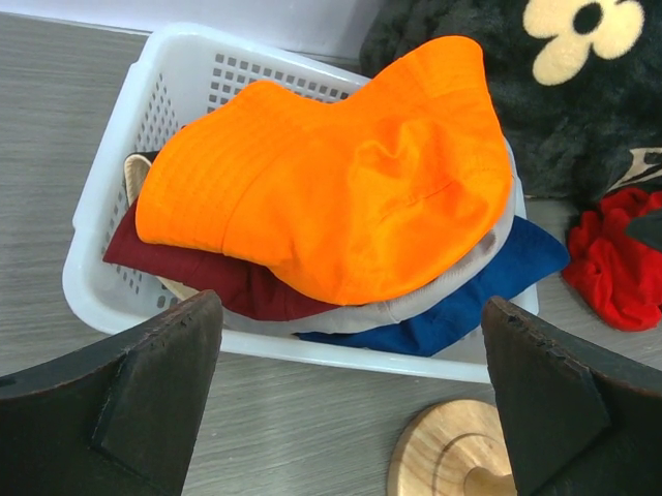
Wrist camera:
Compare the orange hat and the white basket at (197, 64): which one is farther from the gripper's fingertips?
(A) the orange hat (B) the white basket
B

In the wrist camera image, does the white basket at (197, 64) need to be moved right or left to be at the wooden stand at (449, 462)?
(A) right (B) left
A

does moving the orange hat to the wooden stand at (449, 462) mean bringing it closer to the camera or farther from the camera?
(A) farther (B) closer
A

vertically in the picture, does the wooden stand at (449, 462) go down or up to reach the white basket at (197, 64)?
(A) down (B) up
B

